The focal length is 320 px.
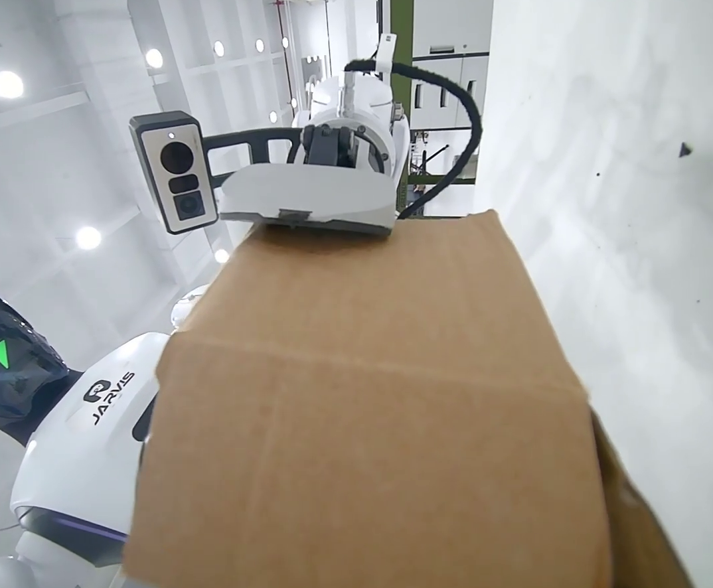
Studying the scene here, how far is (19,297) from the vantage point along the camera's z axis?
3.074 meters

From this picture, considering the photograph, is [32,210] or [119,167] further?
[119,167]

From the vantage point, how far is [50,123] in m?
3.159

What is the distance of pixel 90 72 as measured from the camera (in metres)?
3.221

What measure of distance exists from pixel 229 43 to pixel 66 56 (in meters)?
2.454

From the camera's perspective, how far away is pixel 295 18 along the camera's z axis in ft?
18.197

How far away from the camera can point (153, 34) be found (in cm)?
367.3

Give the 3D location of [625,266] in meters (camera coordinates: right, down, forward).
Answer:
(0.172, -0.017, 0.203)

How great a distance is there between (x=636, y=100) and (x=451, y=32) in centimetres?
103.1

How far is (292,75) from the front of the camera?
6102mm

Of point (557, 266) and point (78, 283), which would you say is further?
point (78, 283)

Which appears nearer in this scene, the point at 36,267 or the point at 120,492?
the point at 120,492

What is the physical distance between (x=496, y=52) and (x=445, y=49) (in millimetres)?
807

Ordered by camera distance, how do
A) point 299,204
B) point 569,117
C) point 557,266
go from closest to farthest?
point 299,204
point 569,117
point 557,266

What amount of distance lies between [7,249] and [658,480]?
4.882m

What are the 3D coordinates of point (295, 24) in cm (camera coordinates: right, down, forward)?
(-118.9, -526.2, 561.0)

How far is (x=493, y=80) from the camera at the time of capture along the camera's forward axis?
442 millimetres

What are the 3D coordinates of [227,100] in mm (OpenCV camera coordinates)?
(-2176, -3258, 4911)

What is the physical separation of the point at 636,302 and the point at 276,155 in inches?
9.99

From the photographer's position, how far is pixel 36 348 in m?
0.441

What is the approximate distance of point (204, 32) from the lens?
4193 mm

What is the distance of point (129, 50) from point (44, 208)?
7.546 feet

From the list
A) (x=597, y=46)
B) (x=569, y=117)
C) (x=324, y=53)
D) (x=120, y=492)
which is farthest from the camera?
(x=324, y=53)
